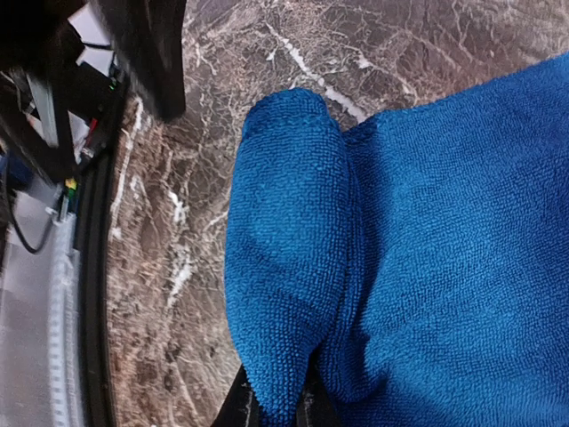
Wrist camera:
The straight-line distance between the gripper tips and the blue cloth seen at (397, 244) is 0.06m.
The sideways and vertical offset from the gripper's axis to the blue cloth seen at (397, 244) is 0.04m right and 0.04m up.
